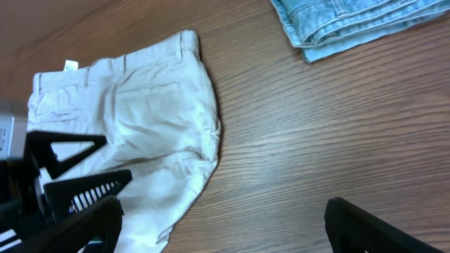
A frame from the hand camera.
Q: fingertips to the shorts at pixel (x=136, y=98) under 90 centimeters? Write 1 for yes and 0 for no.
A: 1
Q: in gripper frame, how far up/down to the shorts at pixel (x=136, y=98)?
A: 6.9 centimeters down
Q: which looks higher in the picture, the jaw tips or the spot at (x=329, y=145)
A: the spot at (x=329, y=145)
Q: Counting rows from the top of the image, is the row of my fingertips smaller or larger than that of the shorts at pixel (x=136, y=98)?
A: larger
